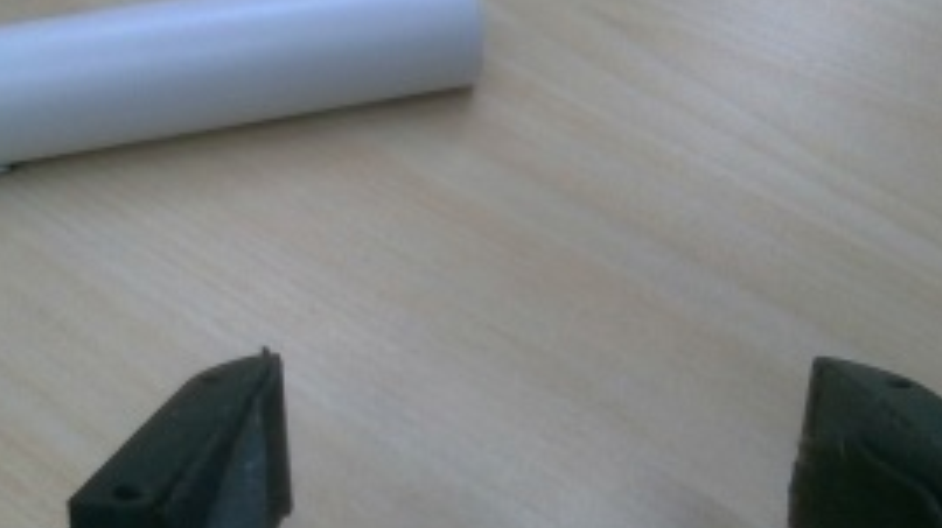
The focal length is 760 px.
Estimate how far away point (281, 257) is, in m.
0.150
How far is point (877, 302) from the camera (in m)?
0.144
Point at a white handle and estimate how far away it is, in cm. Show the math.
Position in the image: (106, 71)
Edge pixels: (92, 10), (114, 145)
Apparent size = sqrt((114 - 92)^2 + (145 - 10)^2) = 137 px
Actual size: about 2.6 cm
Distance = focal length * actual size / apparent size = 760 * 2.6 / 137 = 14.4 cm
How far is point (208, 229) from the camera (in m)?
0.154
